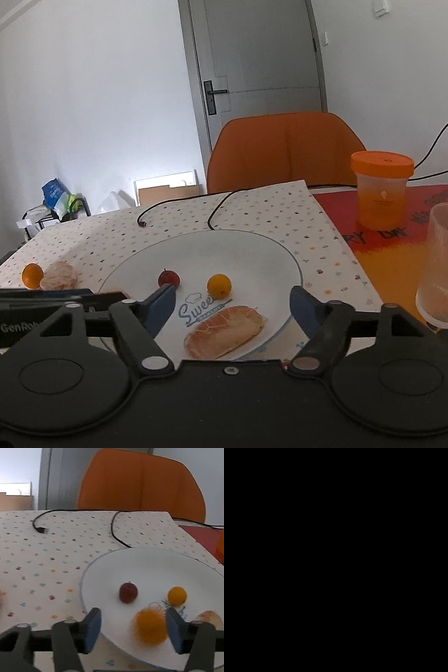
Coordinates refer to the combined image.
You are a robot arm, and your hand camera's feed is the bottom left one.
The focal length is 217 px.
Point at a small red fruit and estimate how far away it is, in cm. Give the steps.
Location: (128, 592)
Opposite edges: (128, 582), (128, 604)
Span in the image = 604 - 582 = 22 px
Actual span ≈ 2.7 cm
Depth = focal length × actual span / span in the image = 217 × 2.7 / 22 = 26.6 cm
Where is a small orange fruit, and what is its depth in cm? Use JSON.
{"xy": [176, 595], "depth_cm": 27.1}
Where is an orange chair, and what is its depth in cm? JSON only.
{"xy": [141, 481], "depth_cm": 74.9}
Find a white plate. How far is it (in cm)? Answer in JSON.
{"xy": [194, 570], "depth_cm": 31.8}
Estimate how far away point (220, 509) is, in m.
1.067
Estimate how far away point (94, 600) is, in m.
0.226
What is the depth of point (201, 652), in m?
0.073
